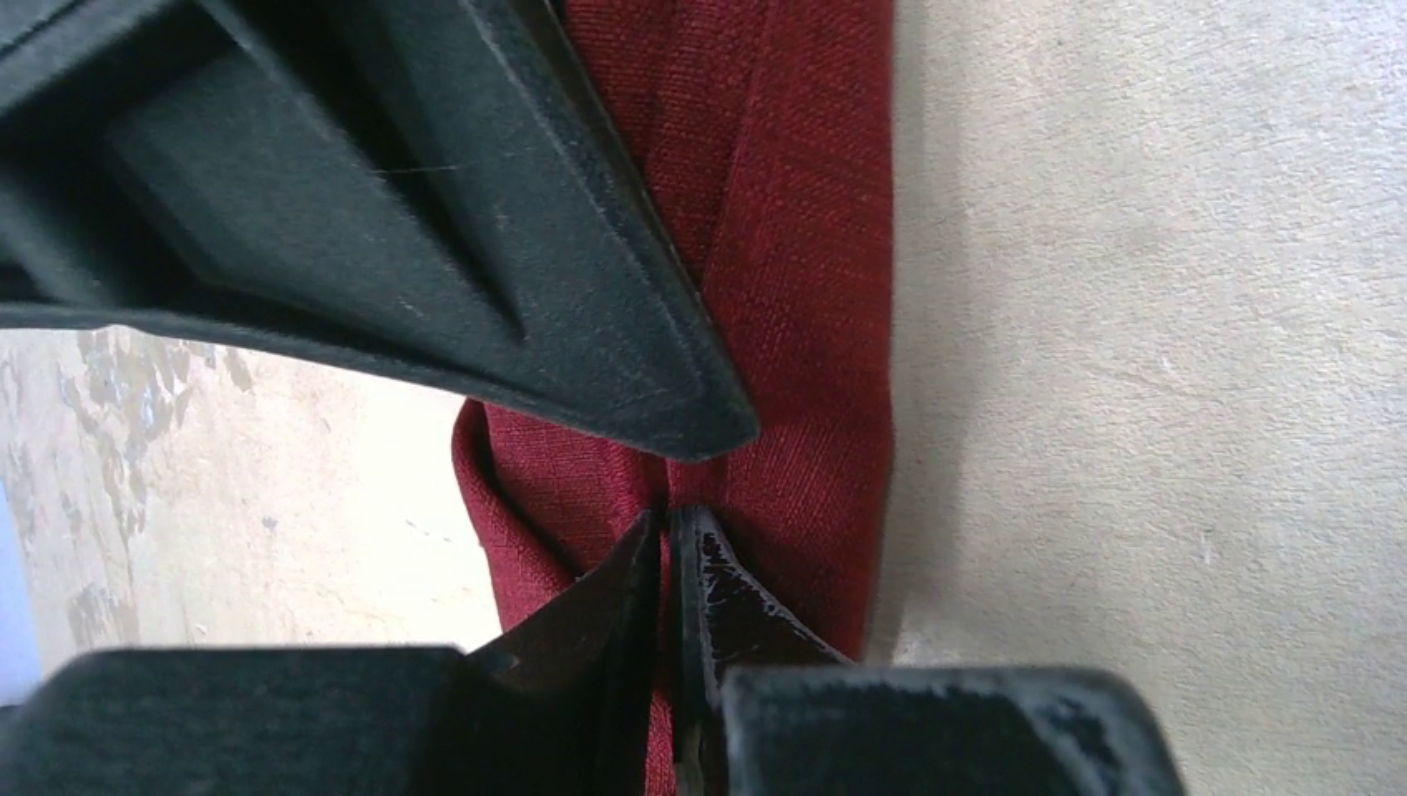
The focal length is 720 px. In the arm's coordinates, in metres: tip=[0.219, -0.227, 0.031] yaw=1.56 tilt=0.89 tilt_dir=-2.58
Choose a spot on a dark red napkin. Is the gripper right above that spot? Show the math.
Dark red napkin: pixel (740, 82)
Going straight down, the gripper lands at: (729, 504)
Gap right in the image: about 0.023 m
Gap up in the image: about 0.080 m
Image right, in the arm's axes = (cos(yaw), sin(yaw)) = (cos(1.56), sin(1.56)) = (0.011, 1.000)
Image up, in the arm's axes = (-sin(yaw), cos(yaw)) = (-1.000, 0.011)
Move = gap right * image right + gap up * image up = 0.023 * (0.011, 1.000) + 0.080 * (-1.000, 0.011) = (-0.080, 0.024) m
New position = tip + move = (0.219, -0.227) + (-0.080, 0.024) = (0.139, -0.203) m
Length of the move = sqrt((-0.080)^2 + 0.024^2) = 0.084 m
Lined up (within 0.02 m)? 0.084 >= 0.02, so no
